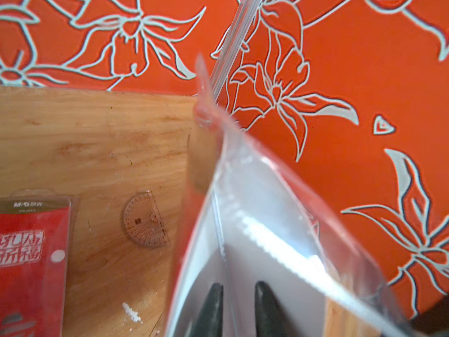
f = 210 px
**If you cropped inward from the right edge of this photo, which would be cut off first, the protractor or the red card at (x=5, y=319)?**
the protractor

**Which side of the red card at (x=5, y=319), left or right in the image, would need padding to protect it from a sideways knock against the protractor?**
right

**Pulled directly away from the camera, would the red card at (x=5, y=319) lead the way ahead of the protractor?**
no

